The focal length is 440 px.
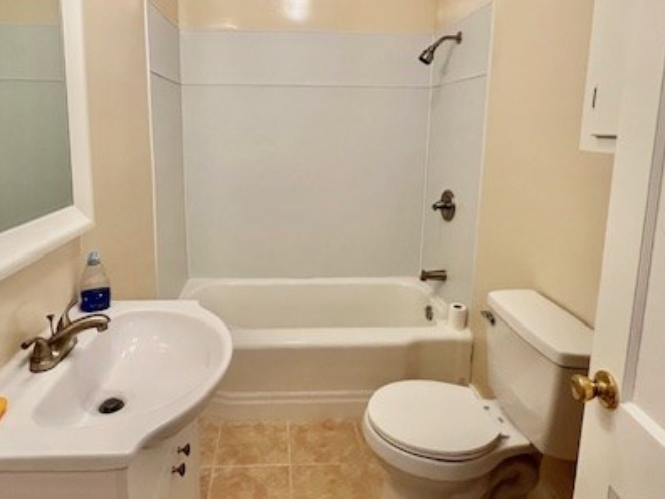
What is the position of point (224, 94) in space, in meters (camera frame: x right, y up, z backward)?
(-0.63, 0.90, -2.39)

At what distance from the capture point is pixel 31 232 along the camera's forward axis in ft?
2.89

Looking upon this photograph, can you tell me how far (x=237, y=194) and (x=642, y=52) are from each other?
2.15m

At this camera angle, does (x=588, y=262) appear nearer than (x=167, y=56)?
Yes

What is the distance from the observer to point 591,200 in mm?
1344

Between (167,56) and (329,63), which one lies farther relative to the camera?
(329,63)

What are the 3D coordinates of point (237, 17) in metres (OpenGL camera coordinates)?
(-0.53, 1.30, -2.26)

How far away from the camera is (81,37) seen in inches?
40.2

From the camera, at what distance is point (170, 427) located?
30.8 inches

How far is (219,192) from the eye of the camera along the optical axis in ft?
8.38

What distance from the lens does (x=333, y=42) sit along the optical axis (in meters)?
2.38

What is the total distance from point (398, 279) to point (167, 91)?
1.72 metres

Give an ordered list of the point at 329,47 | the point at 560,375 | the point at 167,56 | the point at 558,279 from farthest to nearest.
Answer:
the point at 329,47 → the point at 167,56 → the point at 558,279 → the point at 560,375

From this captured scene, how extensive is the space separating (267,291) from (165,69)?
140 centimetres

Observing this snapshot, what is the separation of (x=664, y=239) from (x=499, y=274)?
1203mm

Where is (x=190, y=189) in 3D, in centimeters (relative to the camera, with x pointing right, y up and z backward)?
(-85, 37, -251)

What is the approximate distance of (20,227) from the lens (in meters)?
0.86

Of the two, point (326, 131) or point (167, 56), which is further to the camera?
point (326, 131)

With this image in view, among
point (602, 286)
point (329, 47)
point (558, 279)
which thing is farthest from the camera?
point (329, 47)

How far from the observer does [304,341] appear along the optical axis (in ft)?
6.77

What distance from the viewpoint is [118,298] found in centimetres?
151

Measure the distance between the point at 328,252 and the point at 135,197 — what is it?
1.34m

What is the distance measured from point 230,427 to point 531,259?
1.48 meters
